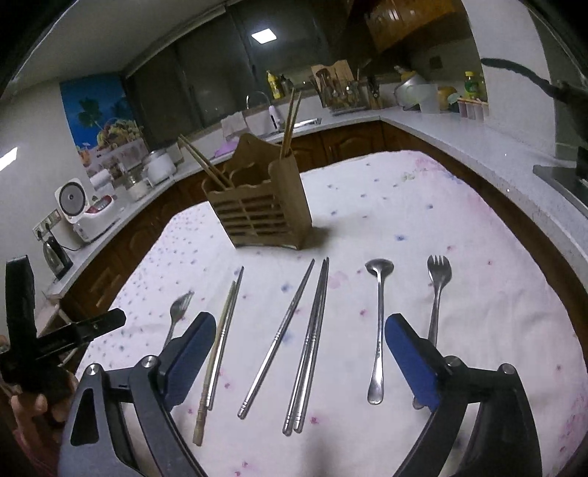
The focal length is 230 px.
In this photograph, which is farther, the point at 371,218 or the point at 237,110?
the point at 237,110

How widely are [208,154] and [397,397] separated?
2142 mm

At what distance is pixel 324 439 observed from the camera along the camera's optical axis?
135 millimetres

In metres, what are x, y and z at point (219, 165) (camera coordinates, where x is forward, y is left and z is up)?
(1.319, 0.513, 0.554)

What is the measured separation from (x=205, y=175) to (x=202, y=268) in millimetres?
1212

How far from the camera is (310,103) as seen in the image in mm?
1475

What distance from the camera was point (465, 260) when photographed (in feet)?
0.732

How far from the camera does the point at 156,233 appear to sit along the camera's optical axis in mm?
1216

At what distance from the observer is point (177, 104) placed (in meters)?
1.648

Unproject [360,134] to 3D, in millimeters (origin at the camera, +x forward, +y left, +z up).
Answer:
(1123, -346, 662)

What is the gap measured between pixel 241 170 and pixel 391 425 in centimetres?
36.3

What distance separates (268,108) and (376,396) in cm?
188.7

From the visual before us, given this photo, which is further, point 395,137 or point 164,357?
point 395,137

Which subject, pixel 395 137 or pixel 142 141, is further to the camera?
pixel 142 141

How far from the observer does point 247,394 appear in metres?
0.185

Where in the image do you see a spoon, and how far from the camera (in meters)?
[378, 326], 0.206 meters

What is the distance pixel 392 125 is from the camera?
85.1 cm

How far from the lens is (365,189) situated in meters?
0.436
